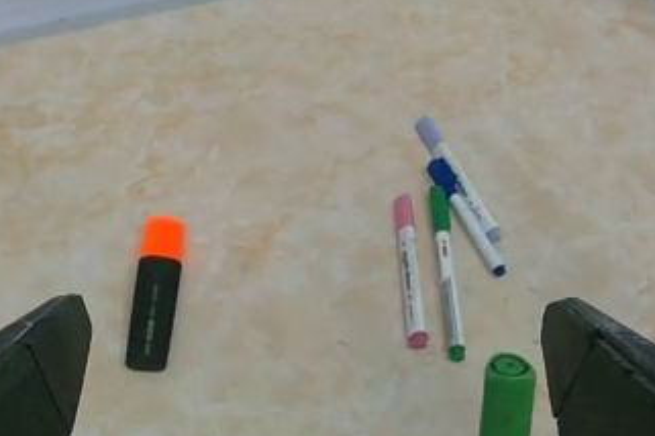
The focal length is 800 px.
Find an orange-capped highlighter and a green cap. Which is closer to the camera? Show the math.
Orange-capped highlighter: pixel (166, 231), depth ≈ 52.0 cm
Green cap: pixel (511, 377), depth ≈ 19.2 cm
Comparison: 19.2 < 52.0
Closer to the camera: green cap
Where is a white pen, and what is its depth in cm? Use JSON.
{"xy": [415, 318], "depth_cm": 51.7}
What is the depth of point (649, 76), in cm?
74.3
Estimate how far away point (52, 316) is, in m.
0.131
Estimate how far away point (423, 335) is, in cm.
51.0
